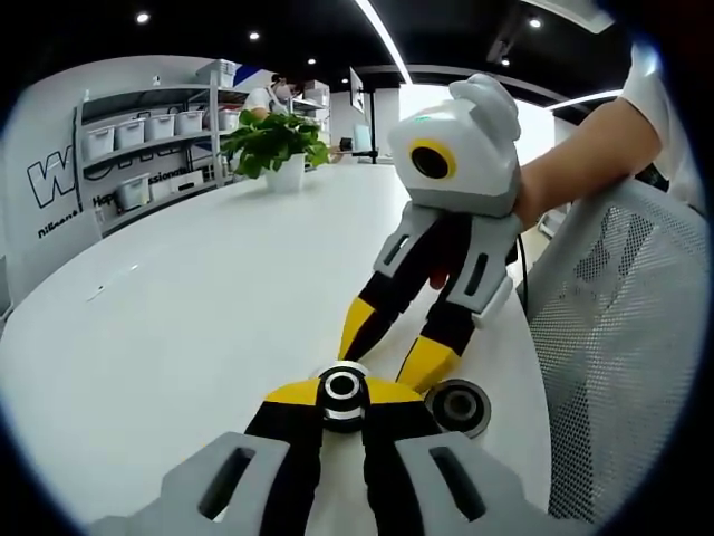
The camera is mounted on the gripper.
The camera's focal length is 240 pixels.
Q1. Judging from the image, how far is the surface at (494, 239) from the green potted plant located at (273, 146)?
A1. 71.8 centimetres

Q2. Judging from the image, how far is the surface at (466, 202) from the surface at (445, 212)?
A2. 2.4 centimetres

Q3. Judging from the image, how far is the surface at (394, 174) from the surface at (215, 115)?
A3. 200.5 centimetres

